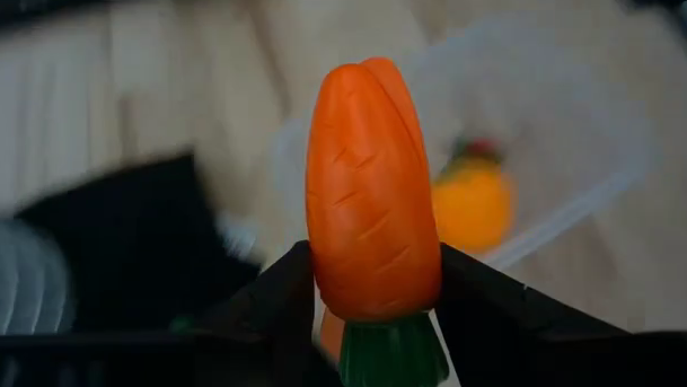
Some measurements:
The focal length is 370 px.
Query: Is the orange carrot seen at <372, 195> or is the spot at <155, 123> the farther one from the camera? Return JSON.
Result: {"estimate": "spot at <155, 123>"}
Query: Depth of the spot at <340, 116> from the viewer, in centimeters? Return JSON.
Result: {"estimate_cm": 9.1}
